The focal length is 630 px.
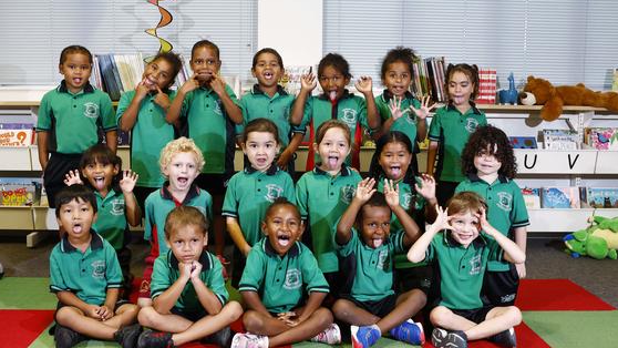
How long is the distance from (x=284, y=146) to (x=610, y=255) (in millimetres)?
2384

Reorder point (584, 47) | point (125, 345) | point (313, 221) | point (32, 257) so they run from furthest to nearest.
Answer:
1. point (584, 47)
2. point (32, 257)
3. point (313, 221)
4. point (125, 345)

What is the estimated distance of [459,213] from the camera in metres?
2.70

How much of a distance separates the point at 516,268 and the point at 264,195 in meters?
1.23

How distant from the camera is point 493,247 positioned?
2852mm

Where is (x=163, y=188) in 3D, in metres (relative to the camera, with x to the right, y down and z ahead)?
(-0.71, 0.07, 3.03)

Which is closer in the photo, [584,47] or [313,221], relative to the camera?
[313,221]

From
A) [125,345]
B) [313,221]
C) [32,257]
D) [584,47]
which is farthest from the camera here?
[584,47]

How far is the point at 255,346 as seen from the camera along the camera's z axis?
256 cm

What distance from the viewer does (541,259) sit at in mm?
4262

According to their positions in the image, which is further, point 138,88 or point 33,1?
point 33,1

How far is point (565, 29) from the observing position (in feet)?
16.0

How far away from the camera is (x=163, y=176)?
11.3 feet

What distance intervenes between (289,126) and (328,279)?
96cm

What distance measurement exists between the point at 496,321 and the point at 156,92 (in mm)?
2114

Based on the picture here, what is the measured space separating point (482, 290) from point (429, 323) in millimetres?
283

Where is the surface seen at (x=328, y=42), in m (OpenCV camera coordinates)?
(0.14, -0.98, 4.70)

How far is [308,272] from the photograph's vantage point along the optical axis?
2.68 meters

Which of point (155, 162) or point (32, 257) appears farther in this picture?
point (32, 257)

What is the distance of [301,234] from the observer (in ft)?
9.29

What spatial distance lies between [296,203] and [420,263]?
0.65 metres

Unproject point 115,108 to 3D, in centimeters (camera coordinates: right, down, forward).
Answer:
(-129, -44, 415)

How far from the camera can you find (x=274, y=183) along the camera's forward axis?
3.07m
